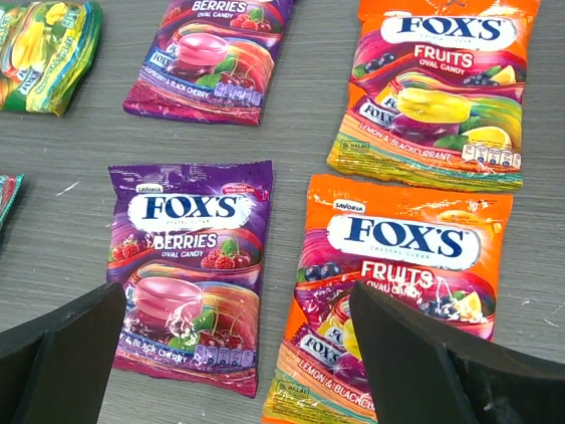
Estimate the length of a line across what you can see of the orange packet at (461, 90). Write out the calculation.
Physical size ≈ 12.7 cm
Endpoints: (349, 80), (523, 97)
Size in the image = √((523 − 349)² + (97 − 80)²) = 175 px
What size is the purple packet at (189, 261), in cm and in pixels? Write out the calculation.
Physical size ≈ 16.5 cm
Endpoints: (187, 380), (191, 165)
Size in the image = √((191 − 187)² + (380 − 165)²) = 215 px
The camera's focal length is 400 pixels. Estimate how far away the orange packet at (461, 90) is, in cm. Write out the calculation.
Distance from the camera = focal length × physical size ÷ size in the image = 400 × 12.7 ÷ 175 = 29.0 cm
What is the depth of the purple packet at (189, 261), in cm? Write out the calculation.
Distance from the camera = focal length × physical size ÷ size in the image = 400 × 16.5 ÷ 215 = 30.7 cm
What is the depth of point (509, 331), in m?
0.256
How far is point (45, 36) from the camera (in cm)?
38.9
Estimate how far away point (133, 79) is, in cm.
39.1
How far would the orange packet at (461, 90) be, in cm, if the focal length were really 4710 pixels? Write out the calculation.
Distance from the camera = focal length × physical size ÷ size in the image = 4710 × 12.7 ÷ 175 = 341.8 cm
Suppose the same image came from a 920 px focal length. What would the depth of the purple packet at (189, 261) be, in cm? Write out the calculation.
Distance from the camera = focal length × physical size ÷ size in the image = 920 × 16.5 ÷ 215 = 70.6 cm
